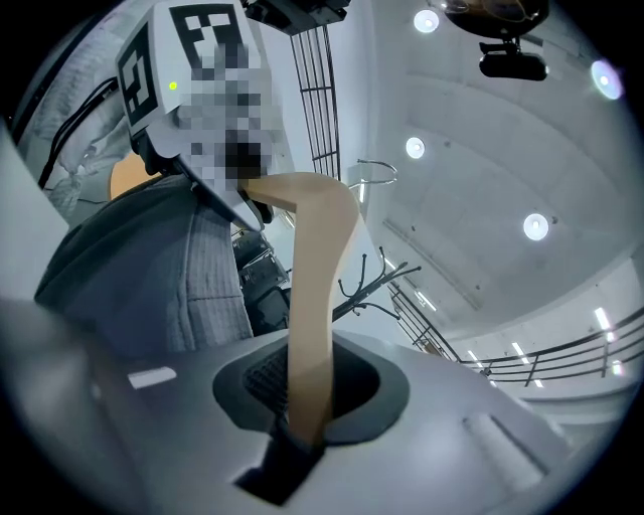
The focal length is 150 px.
<question>What's the depth of point <437, 132> in this frame in centimeters?</question>
<answer>265 cm</answer>
<question>Looking at this photo, what's the depth of point <394, 262> in centimeters?</question>
<answer>685 cm</answer>
<question>Estimate how far from the lens point <303, 141> is. Report lengths in centimeters.</question>
<answer>299 cm</answer>
<question>Along the viewing direction, how far away is point <422, 160> in centimeters?</question>
<answer>344 cm</answer>
<question>If I drew a straight line from point <394, 262> to point <437, 132>, how long would it be in centimeters?</question>
<answer>547 cm</answer>
<question>Depth ordering question: point <424, 164> in front of point <406, 236> relative to the camera? Write 1 for yes and 0 for no.</question>
<answer>1</answer>
<question>How distant is point <303, 141> from point <422, 160> in centimeters?</question>
<answer>330 cm</answer>
<question>What is the distance between the camera and point <341, 125> in centimeters?</question>
<answer>304 cm</answer>
